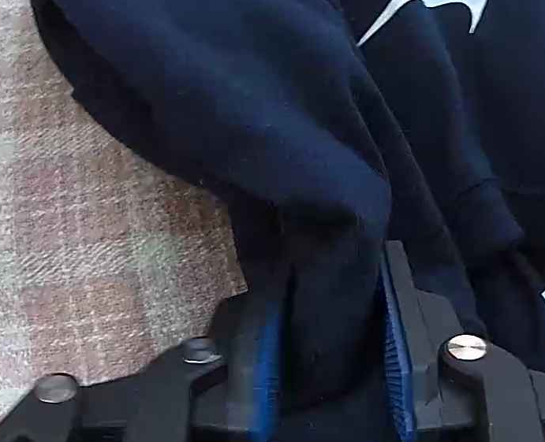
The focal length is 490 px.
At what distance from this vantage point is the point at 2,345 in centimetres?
15.4

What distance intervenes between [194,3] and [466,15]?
4.20 inches

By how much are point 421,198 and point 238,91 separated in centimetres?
6.5

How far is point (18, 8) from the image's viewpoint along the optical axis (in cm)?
18.1

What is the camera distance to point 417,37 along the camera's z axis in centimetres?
15.4

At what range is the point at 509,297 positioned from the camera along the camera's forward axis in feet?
0.54

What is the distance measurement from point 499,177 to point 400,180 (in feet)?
0.16

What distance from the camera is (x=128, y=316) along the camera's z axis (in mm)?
165

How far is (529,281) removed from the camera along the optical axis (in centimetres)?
16.4

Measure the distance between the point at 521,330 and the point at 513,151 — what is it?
0.223ft

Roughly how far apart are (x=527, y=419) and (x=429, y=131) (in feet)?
0.36

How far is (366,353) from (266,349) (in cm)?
3.7

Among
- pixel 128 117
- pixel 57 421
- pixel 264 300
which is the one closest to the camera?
pixel 57 421

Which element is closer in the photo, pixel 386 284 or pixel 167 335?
pixel 386 284

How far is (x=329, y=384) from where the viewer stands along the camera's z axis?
0.401 feet

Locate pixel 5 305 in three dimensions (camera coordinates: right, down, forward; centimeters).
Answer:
(-9.8, 3.5, 15.8)

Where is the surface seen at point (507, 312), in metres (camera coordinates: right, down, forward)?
(0.085, 0.037, 0.164)

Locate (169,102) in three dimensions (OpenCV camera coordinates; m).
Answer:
(-0.027, -0.030, 0.120)

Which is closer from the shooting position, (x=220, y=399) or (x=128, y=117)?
(x=220, y=399)

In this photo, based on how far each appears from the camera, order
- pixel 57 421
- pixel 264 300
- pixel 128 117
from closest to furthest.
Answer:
pixel 57 421 → pixel 264 300 → pixel 128 117

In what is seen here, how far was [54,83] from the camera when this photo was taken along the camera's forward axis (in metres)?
0.18

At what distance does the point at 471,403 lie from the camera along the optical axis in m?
0.08

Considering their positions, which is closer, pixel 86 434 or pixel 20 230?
pixel 86 434
